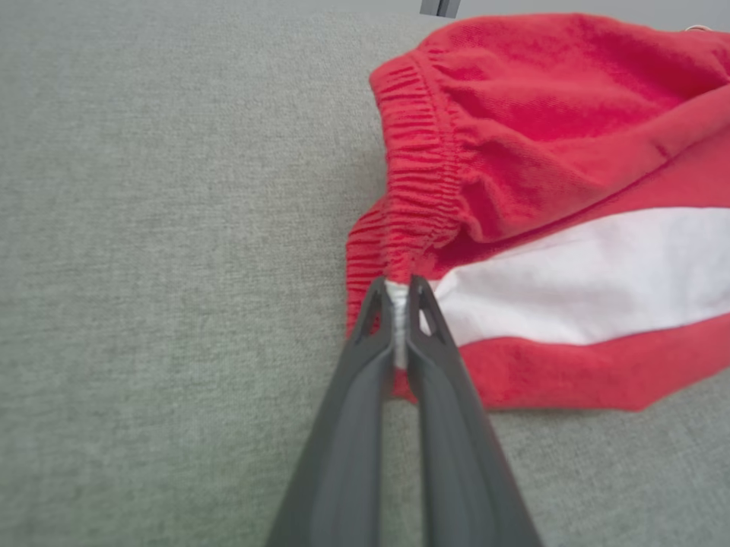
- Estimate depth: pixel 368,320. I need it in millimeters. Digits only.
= 88
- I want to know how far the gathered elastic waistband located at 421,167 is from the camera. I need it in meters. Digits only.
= 0.102
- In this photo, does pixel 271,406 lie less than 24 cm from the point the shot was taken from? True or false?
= True.
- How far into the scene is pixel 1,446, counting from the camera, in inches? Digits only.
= 3.8
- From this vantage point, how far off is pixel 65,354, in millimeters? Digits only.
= 109
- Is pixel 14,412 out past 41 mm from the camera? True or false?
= True.
